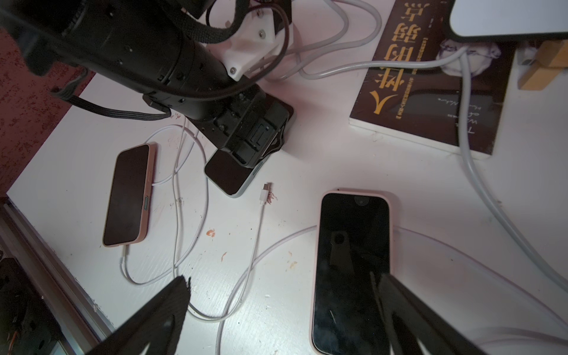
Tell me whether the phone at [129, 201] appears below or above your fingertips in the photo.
above
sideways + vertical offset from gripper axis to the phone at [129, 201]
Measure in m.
left 0.235 and down 0.085
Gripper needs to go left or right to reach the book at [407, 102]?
right
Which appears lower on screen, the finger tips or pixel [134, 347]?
pixel [134, 347]
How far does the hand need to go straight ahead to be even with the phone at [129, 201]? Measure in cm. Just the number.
19.2
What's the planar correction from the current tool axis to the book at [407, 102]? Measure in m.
right 0.150 and up 0.052
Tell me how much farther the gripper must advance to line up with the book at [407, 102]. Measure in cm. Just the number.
18.8
